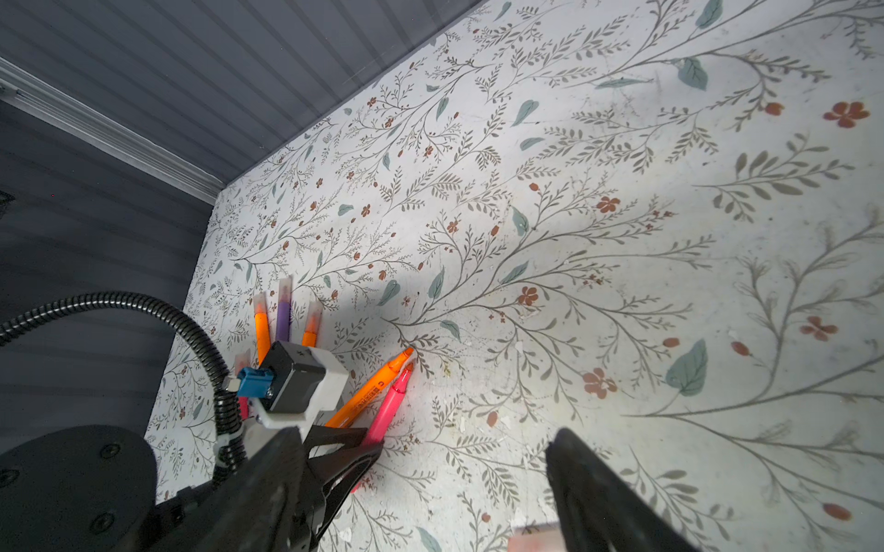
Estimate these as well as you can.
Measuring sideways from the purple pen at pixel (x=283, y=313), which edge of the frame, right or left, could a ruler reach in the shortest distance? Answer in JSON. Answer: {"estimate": "left"}
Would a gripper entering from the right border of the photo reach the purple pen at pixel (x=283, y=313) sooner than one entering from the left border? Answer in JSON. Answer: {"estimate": "no"}
